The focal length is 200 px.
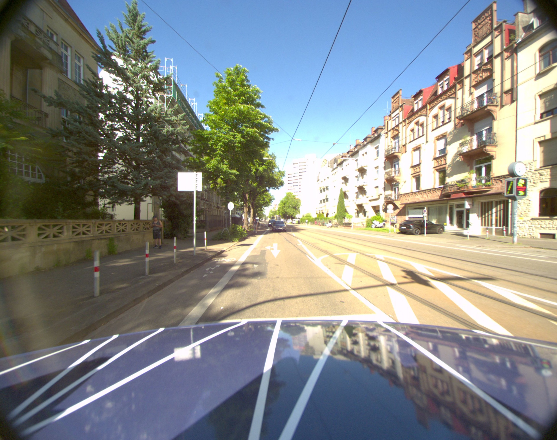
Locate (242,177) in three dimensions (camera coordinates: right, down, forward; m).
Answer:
(-3.26, -3.89, 16.98)

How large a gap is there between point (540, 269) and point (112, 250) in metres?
15.6

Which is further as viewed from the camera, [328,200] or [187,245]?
[328,200]

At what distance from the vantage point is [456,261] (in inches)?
302

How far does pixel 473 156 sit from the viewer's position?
18543 mm

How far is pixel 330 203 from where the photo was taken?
56490 millimetres

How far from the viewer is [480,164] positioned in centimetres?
1969

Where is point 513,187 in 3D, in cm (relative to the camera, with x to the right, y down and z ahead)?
(1428, -212, 1193)

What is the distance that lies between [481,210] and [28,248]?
2849 centimetres

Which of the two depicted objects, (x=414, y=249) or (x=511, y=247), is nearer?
(x=414, y=249)

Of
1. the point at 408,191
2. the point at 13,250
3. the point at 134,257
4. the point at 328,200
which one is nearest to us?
the point at 13,250

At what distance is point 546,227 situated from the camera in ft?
44.9

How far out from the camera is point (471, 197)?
18214mm

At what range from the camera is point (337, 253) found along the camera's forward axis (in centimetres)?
945

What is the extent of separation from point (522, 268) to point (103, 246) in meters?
15.2

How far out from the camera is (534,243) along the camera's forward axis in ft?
41.2

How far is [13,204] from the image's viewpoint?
5.61m

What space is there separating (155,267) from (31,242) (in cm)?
293

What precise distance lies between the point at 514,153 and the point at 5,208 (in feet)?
93.7

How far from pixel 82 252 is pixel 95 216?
8649 mm

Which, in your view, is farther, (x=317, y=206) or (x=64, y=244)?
(x=317, y=206)

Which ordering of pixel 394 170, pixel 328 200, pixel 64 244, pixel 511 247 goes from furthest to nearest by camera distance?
pixel 328 200 > pixel 394 170 > pixel 511 247 > pixel 64 244

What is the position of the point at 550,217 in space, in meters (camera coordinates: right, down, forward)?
(18.67, -0.31, 13.51)
